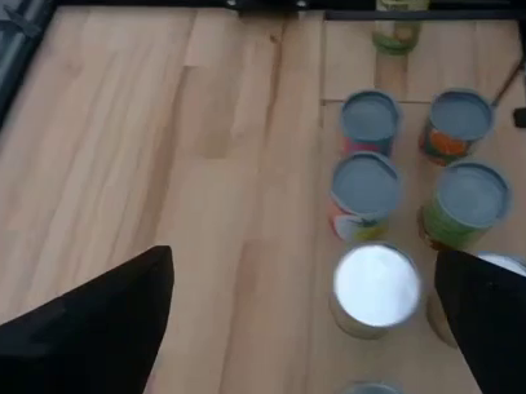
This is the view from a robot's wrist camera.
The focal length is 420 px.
**Question:** If you ran np.fliplr on the photo, which side would the grey-topped can seen at <370, 110> appear on, right or left?
**Answer:** left

**Question:** Left or right: which direction should I push the grey-topped can seen at <370, 110> to close its gap with the photo's centre line?
**Answer:** left

